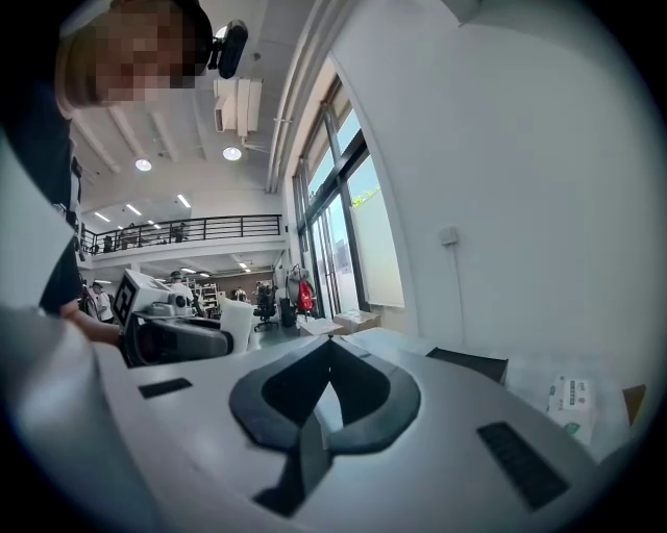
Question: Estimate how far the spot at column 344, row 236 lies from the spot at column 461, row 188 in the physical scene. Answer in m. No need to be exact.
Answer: 1.8

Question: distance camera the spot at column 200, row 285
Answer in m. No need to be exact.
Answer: 5.5

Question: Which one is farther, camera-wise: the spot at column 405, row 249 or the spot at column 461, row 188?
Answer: spot at column 405, row 249

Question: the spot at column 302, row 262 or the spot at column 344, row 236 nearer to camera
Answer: spot at column 344, row 236

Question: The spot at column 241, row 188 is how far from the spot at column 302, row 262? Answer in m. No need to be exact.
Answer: 3.5

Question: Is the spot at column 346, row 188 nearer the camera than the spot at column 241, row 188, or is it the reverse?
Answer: spot at column 346, row 188

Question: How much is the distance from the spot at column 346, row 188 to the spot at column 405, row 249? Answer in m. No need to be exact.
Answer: 1.5

